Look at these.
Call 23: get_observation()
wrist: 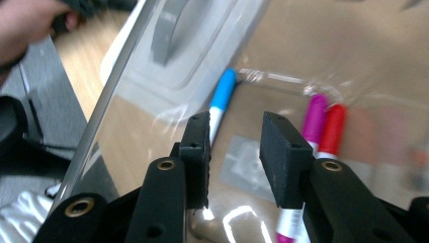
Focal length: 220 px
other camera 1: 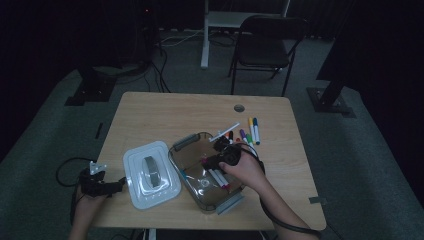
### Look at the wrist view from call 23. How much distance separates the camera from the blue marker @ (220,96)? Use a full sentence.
The range from the camera to the blue marker @ (220,96) is 23.3 cm.

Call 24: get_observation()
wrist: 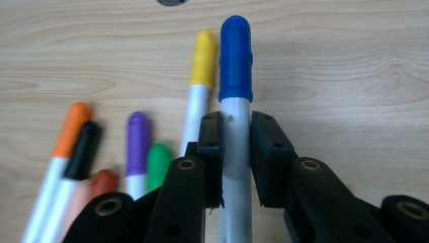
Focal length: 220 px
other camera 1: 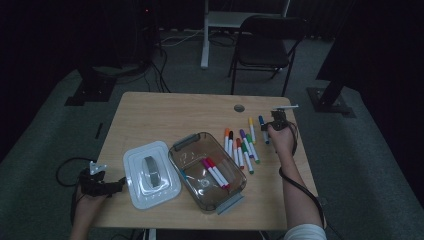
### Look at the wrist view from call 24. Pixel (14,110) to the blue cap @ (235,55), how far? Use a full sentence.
From pixel (14,110) to the blue cap @ (235,55) it is 24.4 cm.

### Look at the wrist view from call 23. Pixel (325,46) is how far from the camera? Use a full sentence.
Seen from the camera, pixel (325,46) lies at a depth of 23.2 cm.

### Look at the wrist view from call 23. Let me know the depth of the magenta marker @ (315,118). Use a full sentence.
The z-distance from the camera to the magenta marker @ (315,118) is 19.6 cm.

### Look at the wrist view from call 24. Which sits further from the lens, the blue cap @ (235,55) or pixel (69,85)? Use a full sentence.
Depth comparison of pixel (69,85) and the blue cap @ (235,55): the farther is pixel (69,85).

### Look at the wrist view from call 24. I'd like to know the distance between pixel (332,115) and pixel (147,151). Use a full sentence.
As the crow flies, pixel (332,115) to pixel (147,151) is 12.7 cm.

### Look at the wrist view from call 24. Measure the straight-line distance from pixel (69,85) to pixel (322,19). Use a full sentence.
The direct distance between pixel (69,85) and pixel (322,19) works out to 22.8 cm.

